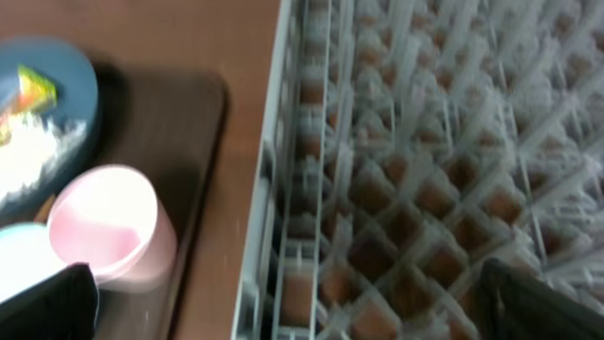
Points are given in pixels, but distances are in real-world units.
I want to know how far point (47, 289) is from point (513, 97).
40.2 centimetres
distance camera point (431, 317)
29.8 centimetres
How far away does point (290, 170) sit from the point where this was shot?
33.9 centimetres
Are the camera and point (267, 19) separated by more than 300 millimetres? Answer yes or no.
Yes
